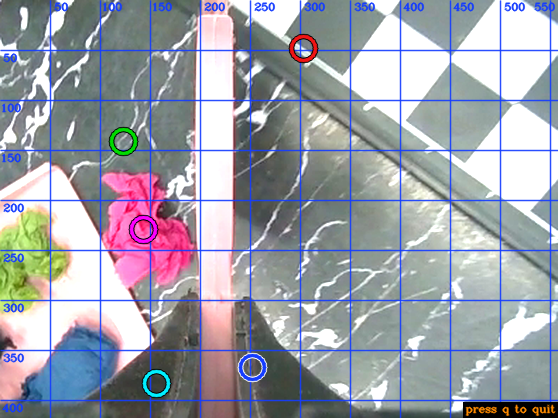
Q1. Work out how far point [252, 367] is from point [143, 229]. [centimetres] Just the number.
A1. 20.5

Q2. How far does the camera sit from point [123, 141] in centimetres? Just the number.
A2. 30.7

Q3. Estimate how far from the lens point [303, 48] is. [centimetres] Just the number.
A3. 27.3

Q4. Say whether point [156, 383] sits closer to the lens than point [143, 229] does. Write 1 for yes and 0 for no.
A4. 1

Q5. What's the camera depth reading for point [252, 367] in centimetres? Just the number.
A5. 9.3

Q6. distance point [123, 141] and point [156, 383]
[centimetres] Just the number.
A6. 24.2

